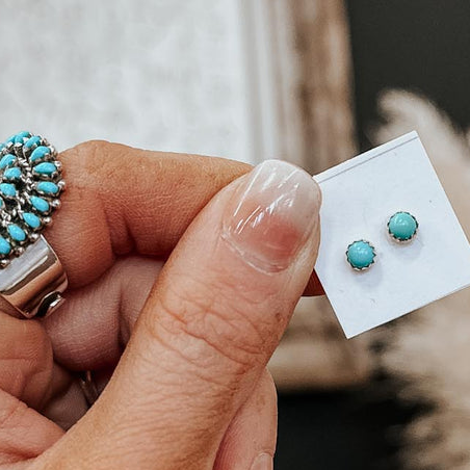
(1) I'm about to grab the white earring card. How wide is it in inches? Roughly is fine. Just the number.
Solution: 1
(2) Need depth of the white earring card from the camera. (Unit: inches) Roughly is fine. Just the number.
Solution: 8
